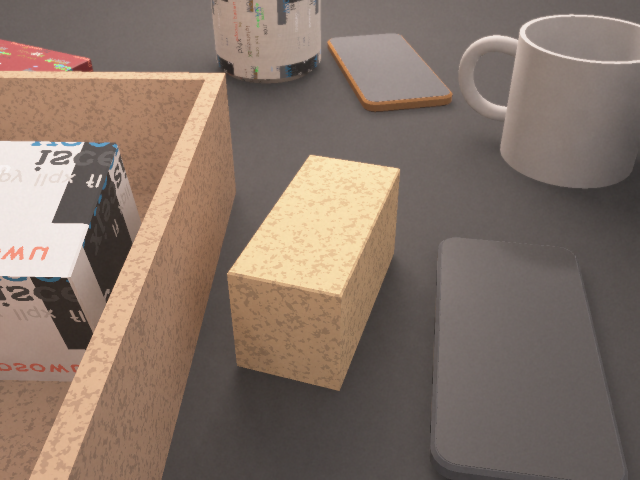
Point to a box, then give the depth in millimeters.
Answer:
[315, 271], 263 millimeters

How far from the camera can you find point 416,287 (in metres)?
0.336

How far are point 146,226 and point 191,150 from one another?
5.8cm

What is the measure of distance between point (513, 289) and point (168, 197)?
166mm

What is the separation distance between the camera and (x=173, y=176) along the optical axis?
10.92 inches

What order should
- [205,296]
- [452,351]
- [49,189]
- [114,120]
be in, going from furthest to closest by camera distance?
[114,120] > [205,296] > [452,351] > [49,189]

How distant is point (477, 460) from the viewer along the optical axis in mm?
244

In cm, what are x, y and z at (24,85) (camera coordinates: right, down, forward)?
(-15.9, -8.3, 36.4)

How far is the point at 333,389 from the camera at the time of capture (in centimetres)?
28.3

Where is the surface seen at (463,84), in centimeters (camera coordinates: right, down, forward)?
(9.5, -10.3, 44.9)

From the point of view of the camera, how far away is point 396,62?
55.5cm

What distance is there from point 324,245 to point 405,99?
0.825ft

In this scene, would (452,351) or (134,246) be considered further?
(452,351)

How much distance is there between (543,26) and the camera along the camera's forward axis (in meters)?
0.428

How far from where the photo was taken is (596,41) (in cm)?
43.5

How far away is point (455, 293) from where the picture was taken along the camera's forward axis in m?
0.319

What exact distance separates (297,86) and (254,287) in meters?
0.308

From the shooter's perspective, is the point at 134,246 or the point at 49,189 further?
the point at 49,189
